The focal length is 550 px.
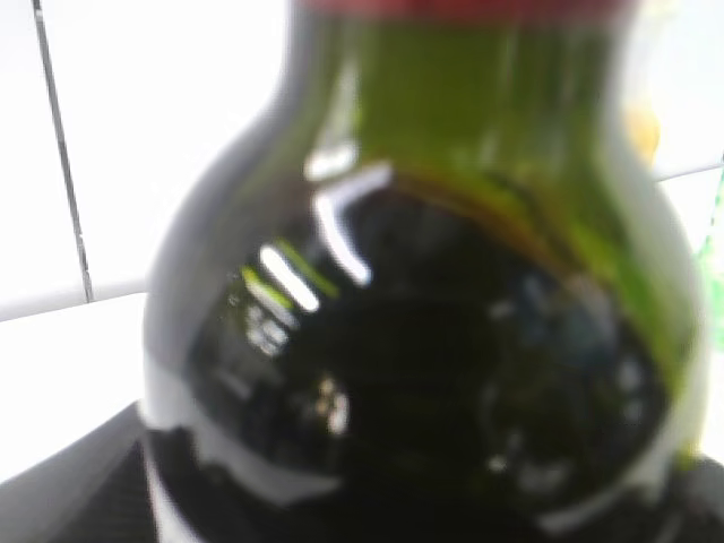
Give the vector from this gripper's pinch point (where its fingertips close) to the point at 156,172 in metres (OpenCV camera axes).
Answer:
(-0.131, -0.084, 0.225)

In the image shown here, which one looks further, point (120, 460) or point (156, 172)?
point (156, 172)

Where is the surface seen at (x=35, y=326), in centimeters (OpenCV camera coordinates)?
(-17.3, 3.7, 29.4)

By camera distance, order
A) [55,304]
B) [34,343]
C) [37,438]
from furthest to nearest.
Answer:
[55,304]
[34,343]
[37,438]

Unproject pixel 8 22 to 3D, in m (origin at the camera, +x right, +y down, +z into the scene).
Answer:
(-0.185, -0.121, 0.289)

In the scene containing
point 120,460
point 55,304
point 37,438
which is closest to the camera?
point 120,460

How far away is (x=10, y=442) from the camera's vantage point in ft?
0.723

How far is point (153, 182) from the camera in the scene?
0.346m

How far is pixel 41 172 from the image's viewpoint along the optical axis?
322 mm

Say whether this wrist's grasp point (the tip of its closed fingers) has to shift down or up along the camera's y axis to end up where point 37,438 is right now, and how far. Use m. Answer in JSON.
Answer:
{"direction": "down", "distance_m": 0.042}

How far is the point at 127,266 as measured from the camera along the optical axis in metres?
0.355

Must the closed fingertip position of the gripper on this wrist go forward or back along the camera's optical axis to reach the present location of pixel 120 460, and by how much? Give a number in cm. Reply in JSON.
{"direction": "back", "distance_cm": 4.1}

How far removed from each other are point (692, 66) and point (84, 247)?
0.546 metres

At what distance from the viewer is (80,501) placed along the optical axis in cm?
6.9

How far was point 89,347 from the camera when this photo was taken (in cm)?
27.9

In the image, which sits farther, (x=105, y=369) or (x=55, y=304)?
(x=55, y=304)

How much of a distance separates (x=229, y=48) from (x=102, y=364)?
191 millimetres

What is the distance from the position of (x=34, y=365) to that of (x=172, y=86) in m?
0.171

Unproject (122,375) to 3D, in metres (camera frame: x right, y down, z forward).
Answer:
(-0.115, 0.057, 0.265)

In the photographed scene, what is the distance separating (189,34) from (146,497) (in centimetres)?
30.4

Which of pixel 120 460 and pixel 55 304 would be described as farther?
pixel 55 304

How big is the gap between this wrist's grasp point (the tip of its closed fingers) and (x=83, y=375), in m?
0.195

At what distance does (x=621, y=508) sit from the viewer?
2.66 inches

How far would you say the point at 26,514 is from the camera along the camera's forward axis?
0.065 meters

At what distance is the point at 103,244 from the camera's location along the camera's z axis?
350mm

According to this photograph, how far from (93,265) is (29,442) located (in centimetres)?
14.5

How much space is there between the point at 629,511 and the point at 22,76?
1.125 feet
